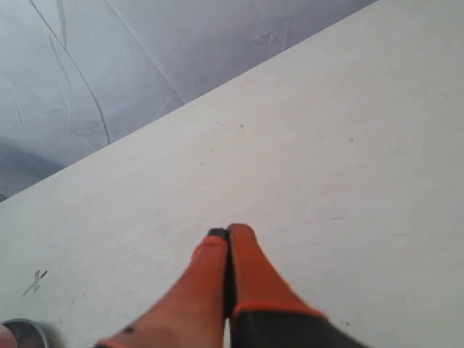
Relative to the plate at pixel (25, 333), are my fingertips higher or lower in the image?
higher
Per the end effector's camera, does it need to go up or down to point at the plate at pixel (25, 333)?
down
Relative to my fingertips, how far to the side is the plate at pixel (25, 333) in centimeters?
left by 24.0
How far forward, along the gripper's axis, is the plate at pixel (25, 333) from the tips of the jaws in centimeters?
22.8
